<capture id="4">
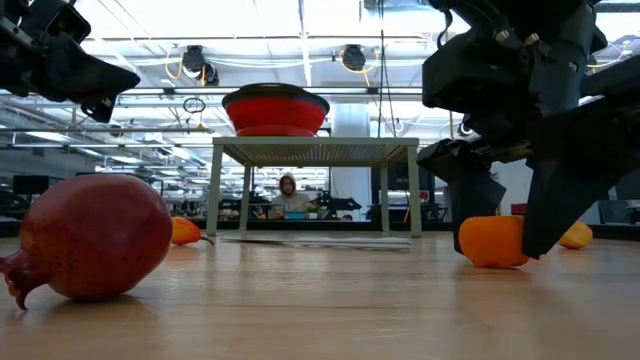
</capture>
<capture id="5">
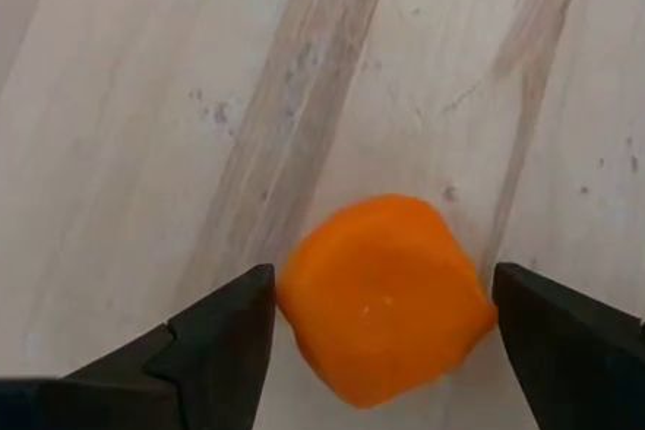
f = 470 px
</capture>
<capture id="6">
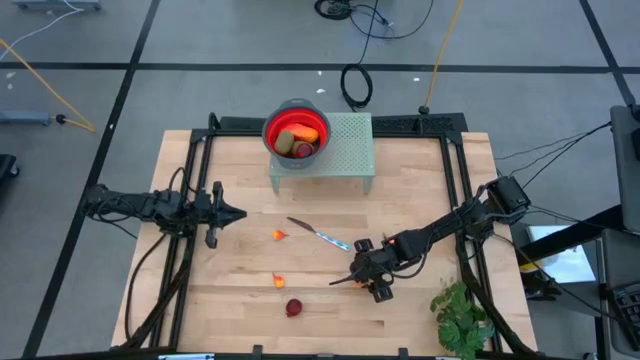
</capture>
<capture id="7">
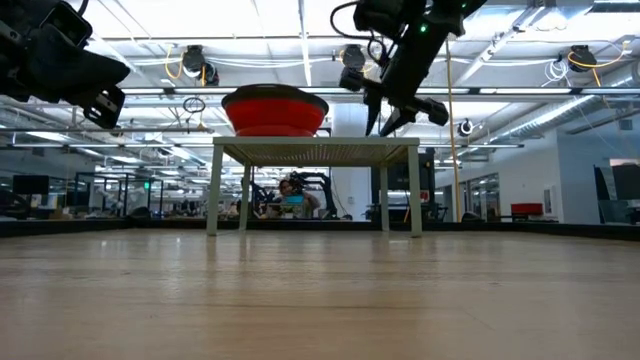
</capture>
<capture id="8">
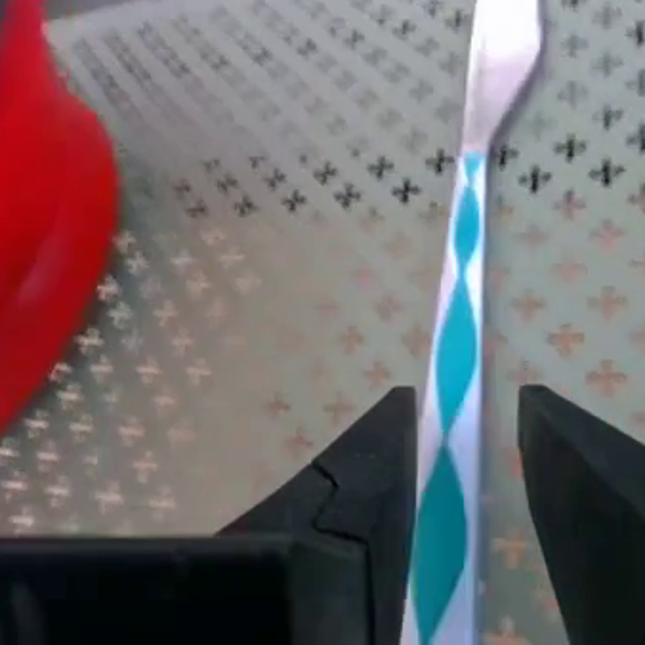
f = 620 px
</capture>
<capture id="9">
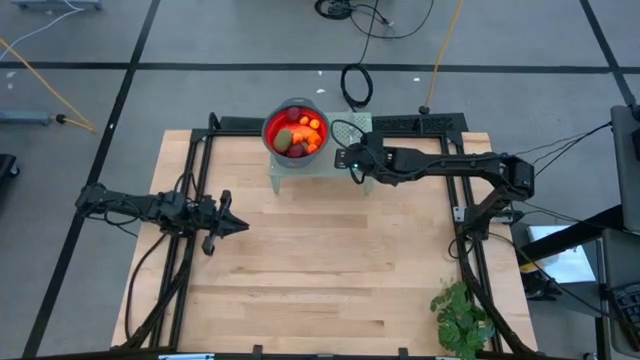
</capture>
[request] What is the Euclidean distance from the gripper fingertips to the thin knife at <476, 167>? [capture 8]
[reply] 65 millimeters
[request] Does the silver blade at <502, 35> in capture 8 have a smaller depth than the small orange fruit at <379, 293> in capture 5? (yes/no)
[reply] No
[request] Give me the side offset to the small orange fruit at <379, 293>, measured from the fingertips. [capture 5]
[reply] Left: 3 millimeters
